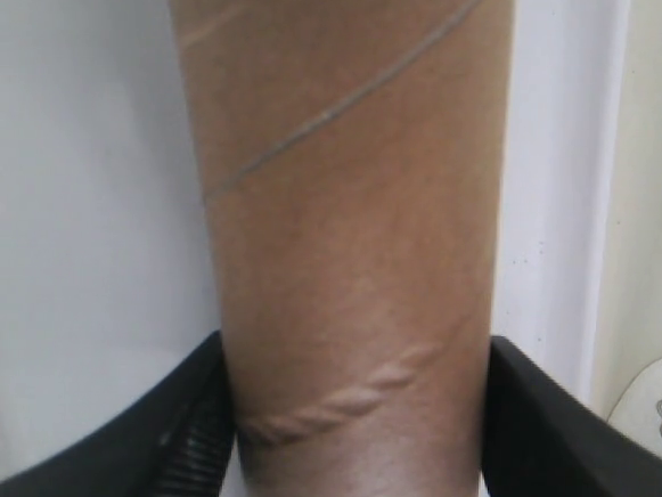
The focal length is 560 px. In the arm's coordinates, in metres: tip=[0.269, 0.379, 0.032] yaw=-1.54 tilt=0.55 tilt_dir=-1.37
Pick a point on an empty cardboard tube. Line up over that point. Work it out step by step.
Empty cardboard tube: pixel (353, 203)
Spot straight below the gripper: (298, 320)
Error right in the image ≈ -0.021 m (as if seen from straight overhead; perspective puts the point's pixel right of the landing spot)
Error up in the image ≈ 0.046 m
Image right, in the arm's axes = (cos(yaw), sin(yaw)) = (cos(-1.54), sin(-1.54)) = (0.031, -1.000)
Image up, in the arm's axes = (-sin(yaw), cos(yaw)) = (1.000, 0.031)
Move = error right * image right + error up * image up = -0.021 * (0.031, -1.000) + 0.046 * (1.000, 0.031) = (0.045, 0.022) m
Goal = tip + move = (0.269, 0.379) + (0.045, 0.022) = (0.314, 0.401) m
Length of the move = sqrt(0.045^2 + 0.022^2) = 0.050 m
Lined up before the move (within 0.02 m)? 0.050 >= 0.02, so no
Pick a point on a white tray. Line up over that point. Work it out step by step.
White tray: pixel (90, 203)
Spot straight below the gripper: (298, 320)
Error right in the image ≈ -0.045 m
Error up in the image ≈ 0.035 m
Image right, in the arm's axes = (cos(yaw), sin(yaw)) = (cos(-1.54), sin(-1.54)) = (0.031, -1.000)
Image up, in the arm's axes = (-sin(yaw), cos(yaw)) = (1.000, 0.031)
Move = error right * image right + error up * image up = -0.045 * (0.031, -1.000) + 0.035 * (1.000, 0.031) = (0.034, 0.046) m
Goal = tip + move = (0.269, 0.379) + (0.034, 0.046) = (0.303, 0.425) m
Length of the move = sqrt(0.034^2 + 0.046^2) = 0.057 m
Lined up before the move (within 0.02 m)? 0.057 >= 0.02, so no
